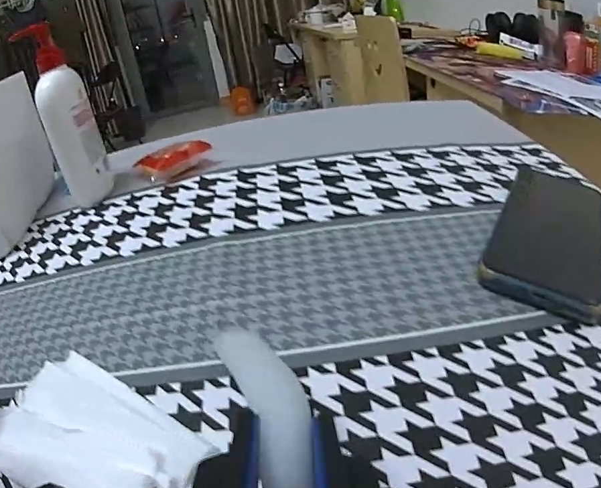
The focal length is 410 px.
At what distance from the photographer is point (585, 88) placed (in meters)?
0.645

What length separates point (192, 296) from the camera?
0.230 metres

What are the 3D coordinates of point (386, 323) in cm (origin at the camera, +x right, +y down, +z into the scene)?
(4.2, 3.8, 19.6)

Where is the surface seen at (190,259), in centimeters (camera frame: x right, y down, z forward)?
(-7.2, 0.9, 26.4)

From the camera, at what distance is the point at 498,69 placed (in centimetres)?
74.9

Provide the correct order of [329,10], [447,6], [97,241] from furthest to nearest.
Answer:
[329,10] > [447,6] > [97,241]

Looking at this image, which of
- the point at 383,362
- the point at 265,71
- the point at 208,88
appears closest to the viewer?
the point at 383,362

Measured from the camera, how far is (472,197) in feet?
0.958

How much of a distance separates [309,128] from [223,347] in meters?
0.357

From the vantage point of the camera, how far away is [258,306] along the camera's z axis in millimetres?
217

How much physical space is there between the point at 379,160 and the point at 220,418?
0.271 meters

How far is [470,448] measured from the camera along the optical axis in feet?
0.439

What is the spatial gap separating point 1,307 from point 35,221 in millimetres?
154

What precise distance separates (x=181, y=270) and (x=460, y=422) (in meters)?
0.187

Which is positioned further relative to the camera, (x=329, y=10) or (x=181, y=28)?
(x=181, y=28)

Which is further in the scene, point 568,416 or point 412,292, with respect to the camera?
point 412,292

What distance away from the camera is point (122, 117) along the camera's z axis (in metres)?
3.018

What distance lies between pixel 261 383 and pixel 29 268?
280 millimetres

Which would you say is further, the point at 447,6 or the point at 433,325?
the point at 447,6

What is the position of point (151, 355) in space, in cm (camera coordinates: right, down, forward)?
(-7.7, 5.6, 19.6)

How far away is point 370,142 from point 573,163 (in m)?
0.441

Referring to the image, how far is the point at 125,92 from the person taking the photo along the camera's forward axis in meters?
3.344

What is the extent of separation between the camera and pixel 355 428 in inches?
5.87
